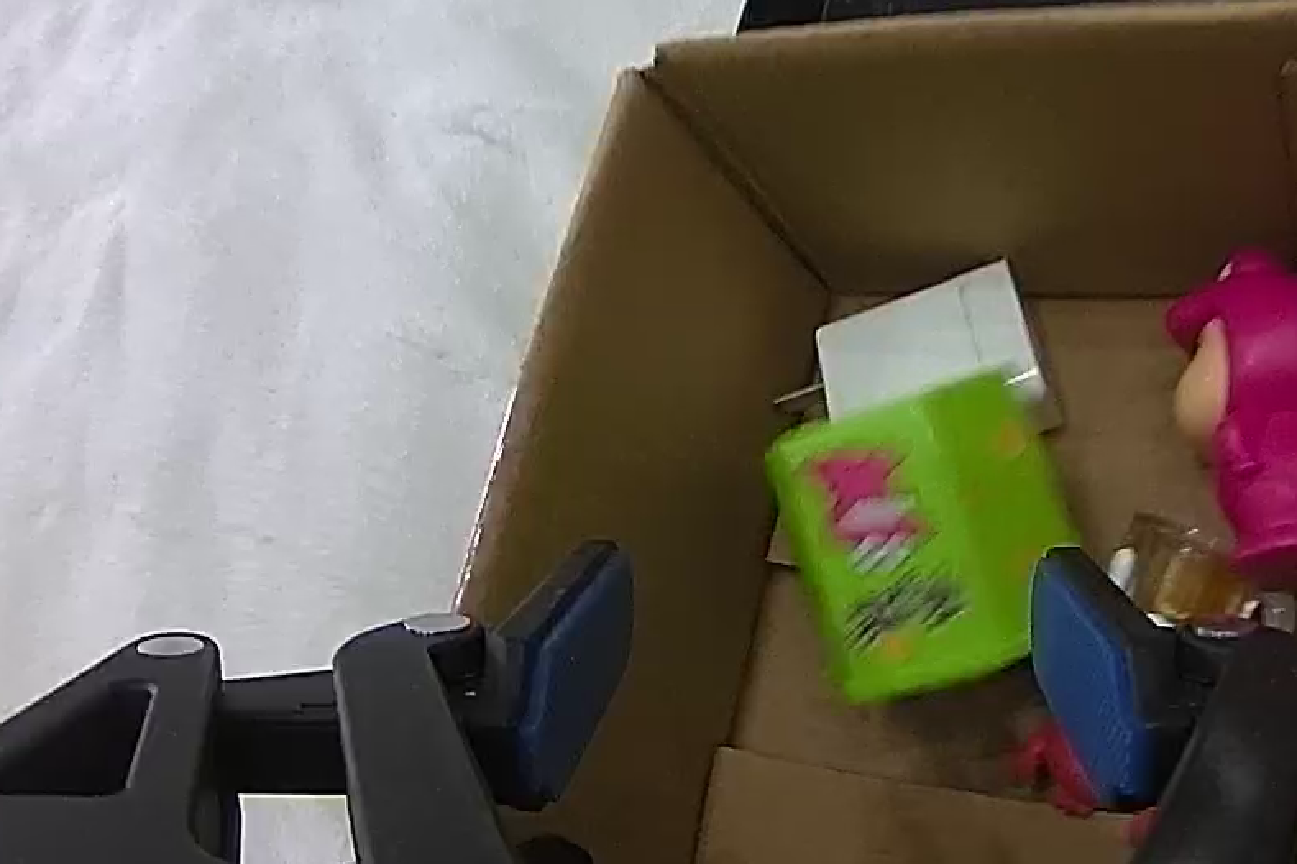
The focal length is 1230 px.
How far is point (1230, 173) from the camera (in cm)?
22.0
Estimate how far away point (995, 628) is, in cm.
20.7
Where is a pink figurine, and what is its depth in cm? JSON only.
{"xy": [1292, 426], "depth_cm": 21.0}
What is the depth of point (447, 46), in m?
0.43
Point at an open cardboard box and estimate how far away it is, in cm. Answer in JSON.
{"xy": [1040, 87], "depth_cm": 21.5}
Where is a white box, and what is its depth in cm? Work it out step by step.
Location: (933, 324)
Opposite edges: (826, 410), (1033, 340)
Size in pixels = √((1033 − 826)² + (410 − 340)²) = 219 px
Real size ≈ 4.7 cm
Distance from the camera = focal length × real size / size in pixels = 1230 × 4.7 / 219 = 26.4 cm
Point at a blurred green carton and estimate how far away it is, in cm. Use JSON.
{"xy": [925, 533], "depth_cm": 21.6}
